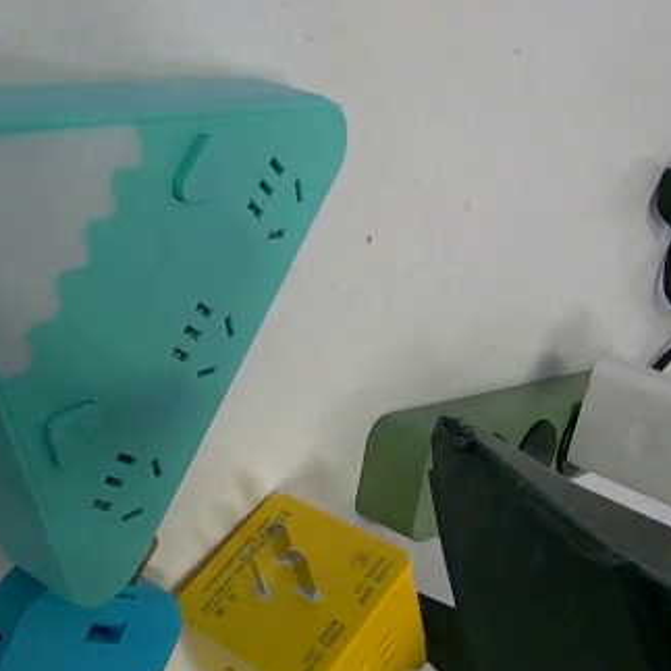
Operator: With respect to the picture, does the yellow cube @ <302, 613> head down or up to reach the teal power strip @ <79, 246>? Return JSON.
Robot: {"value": "up"}
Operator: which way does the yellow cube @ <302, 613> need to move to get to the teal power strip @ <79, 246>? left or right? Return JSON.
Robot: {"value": "left"}
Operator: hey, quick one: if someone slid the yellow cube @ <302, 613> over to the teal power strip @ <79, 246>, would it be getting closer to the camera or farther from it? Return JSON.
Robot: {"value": "closer"}
